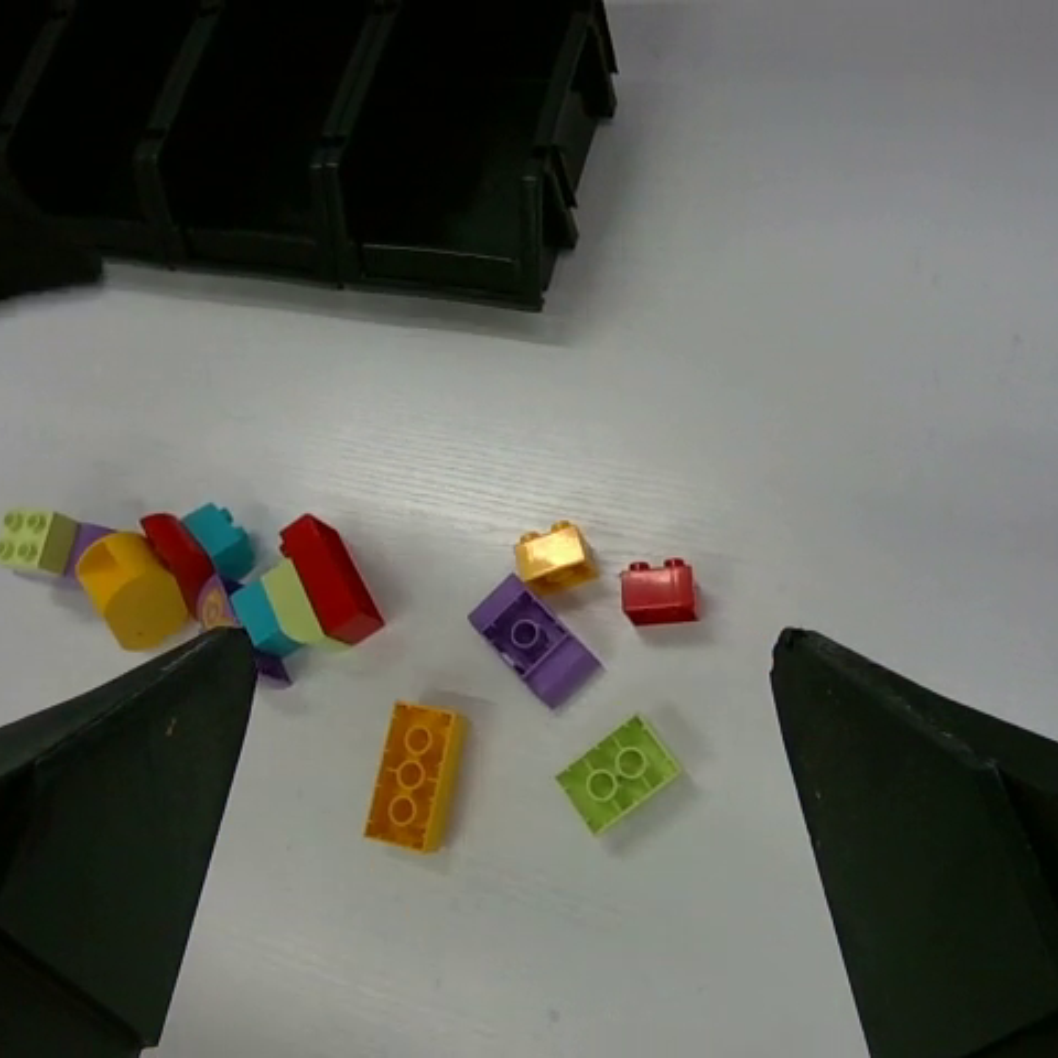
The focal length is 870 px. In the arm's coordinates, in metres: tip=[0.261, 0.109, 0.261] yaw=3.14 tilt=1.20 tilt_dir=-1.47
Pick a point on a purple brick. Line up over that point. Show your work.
Purple brick: pixel (543, 651)
Spot straight below the gripper: (671, 753)
Offset right in the image: about -0.057 m
Offset up in the image: about 0.049 m
Image right, in the arm's axes = (cos(yaw), sin(yaw)) = (cos(3.14), sin(3.14)) = (-1.000, 0.002)
Image up, in the arm's axes = (-sin(yaw), cos(yaw)) = (-0.002, -1.000)
Move = offset right * image right + offset up * image up = -0.057 * (-1.000, 0.002) + 0.049 * (-0.002, -1.000) = (0.057, -0.049) m
Goal = tip + move = (0.261, 0.109) + (0.057, -0.049) = (0.318, 0.060) m
Distance to move = sqrt(0.057^2 + (-0.049)^2) = 0.075 m
Lined up already (within 0.02 m)? 0.075 >= 0.02, so no
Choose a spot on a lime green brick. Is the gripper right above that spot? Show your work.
Lime green brick: pixel (631, 765)
Spot straight below the gripper: (671, 753)
Offset right in the image: about -0.017 m
Offset up in the image: about -0.005 m
Image right, in the arm's axes = (cos(yaw), sin(yaw)) = (cos(3.14), sin(3.14)) = (-1.000, 0.002)
Image up, in the arm's axes = (-sin(yaw), cos(yaw)) = (-0.002, -1.000)
Move = offset right * image right + offset up * image up = -0.017 * (-1.000, 0.002) + (-0.005) * (-0.002, -1.000) = (0.017, 0.005) m
Goal = tip + move = (0.261, 0.109) + (0.017, 0.005) = (0.278, 0.114) m
Distance to move = sqrt(0.017^2 + 0.005^2) = 0.018 m
Lined up (within 0.02 m)? 0.018 < 0.02, so yes
